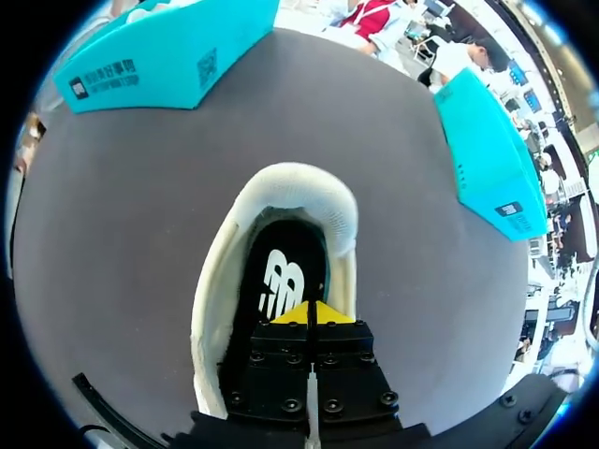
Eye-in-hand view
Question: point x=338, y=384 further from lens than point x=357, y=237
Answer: nope

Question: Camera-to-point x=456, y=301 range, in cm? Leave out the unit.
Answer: 22.6

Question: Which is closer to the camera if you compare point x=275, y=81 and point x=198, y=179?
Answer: point x=198, y=179

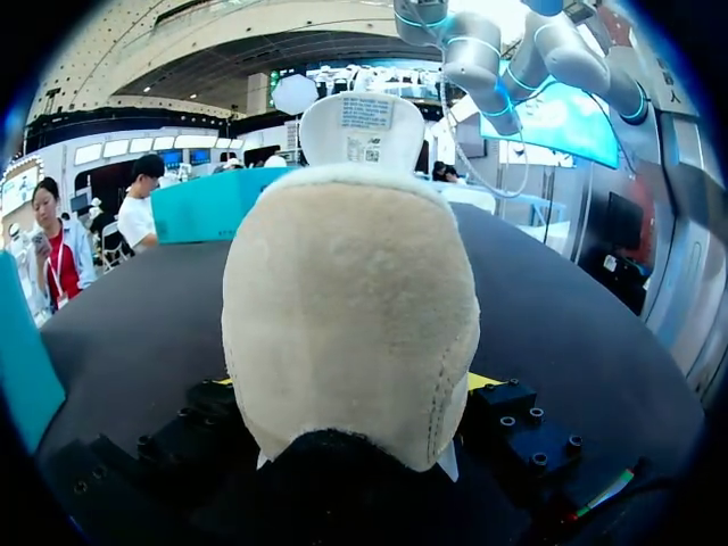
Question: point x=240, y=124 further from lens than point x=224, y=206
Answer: yep

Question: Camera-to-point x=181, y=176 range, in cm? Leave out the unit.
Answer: 427.2

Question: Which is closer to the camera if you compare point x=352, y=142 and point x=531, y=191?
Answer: point x=352, y=142

